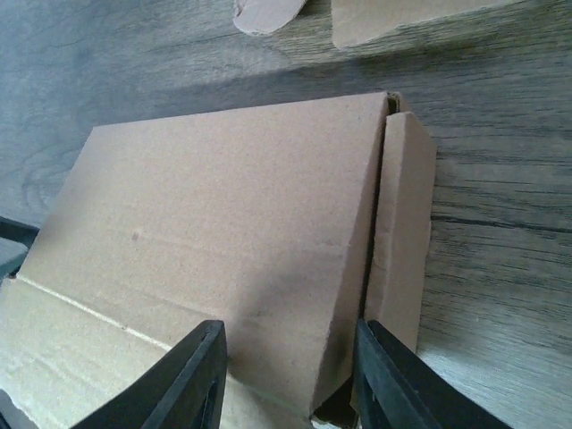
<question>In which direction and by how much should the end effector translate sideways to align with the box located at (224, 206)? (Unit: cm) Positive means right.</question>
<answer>-2.2</answer>
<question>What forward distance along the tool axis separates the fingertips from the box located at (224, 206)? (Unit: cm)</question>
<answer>3.6</answer>
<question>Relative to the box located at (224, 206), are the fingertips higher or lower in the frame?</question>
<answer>lower</answer>
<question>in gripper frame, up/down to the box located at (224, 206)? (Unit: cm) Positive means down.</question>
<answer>-2.4</answer>
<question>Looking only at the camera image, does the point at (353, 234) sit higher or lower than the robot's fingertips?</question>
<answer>higher</answer>
